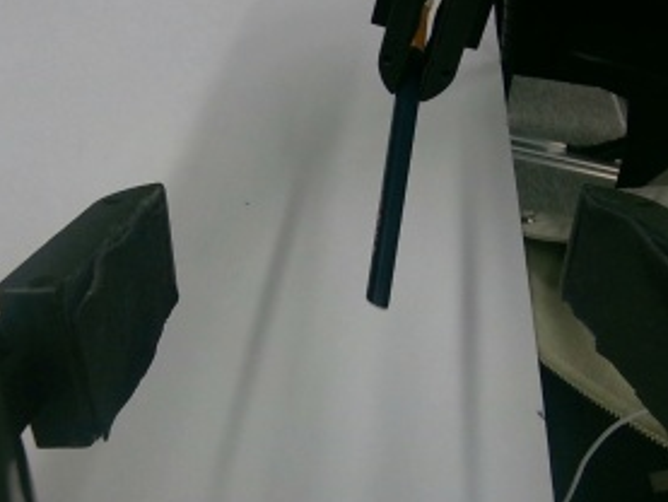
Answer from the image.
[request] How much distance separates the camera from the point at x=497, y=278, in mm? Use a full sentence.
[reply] The z-distance from the camera to the point at x=497, y=278 is 266 mm.
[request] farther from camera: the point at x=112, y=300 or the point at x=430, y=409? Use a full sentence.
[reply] As for the point at x=112, y=300 and the point at x=430, y=409, the farther away is the point at x=430, y=409.
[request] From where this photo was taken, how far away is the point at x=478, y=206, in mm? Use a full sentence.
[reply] The camera is separated from the point at x=478, y=206 by 296 mm.
